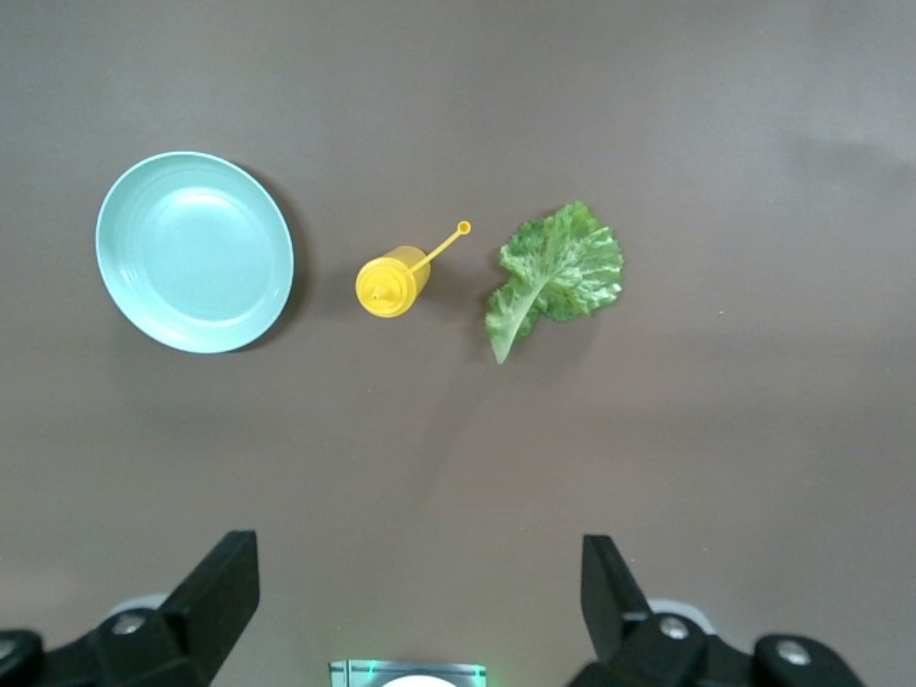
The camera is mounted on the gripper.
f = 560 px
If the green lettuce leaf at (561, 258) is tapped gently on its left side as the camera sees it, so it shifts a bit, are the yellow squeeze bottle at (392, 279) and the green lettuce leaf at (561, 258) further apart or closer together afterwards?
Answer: further apart
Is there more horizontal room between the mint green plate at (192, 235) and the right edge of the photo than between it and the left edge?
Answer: yes
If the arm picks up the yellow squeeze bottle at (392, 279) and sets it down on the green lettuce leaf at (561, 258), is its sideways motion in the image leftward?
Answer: no
